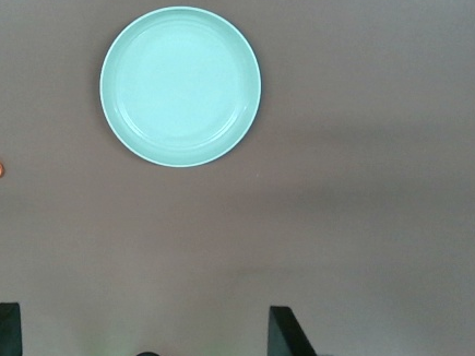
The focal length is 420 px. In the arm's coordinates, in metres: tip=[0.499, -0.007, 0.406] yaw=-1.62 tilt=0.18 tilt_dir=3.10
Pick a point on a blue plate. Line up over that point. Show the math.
Blue plate: pixel (179, 73)
Going straight down, the gripper lands at: (164, 118)
Gap right in the picture ≈ 0.020 m
Gap up in the picture ≈ 0.057 m
Picture right, in the arm's axes = (cos(yaw), sin(yaw)) = (cos(-1.62), sin(-1.62)) = (-0.049, -0.999)
Picture up, in the arm's axes = (-sin(yaw), cos(yaw)) = (0.999, -0.049)
Move = gap right * picture right + gap up * picture up = 0.020 * (-0.049, -0.999) + 0.057 * (0.999, -0.049) = (0.056, -0.023) m
Target = tip + move = (0.499, -0.007) + (0.056, -0.023) = (0.555, -0.030) m
Length of the move = sqrt(0.056^2 + (-0.023)^2) = 0.061 m
Already lined up (within 0.02 m)? 0.061 >= 0.02, so no
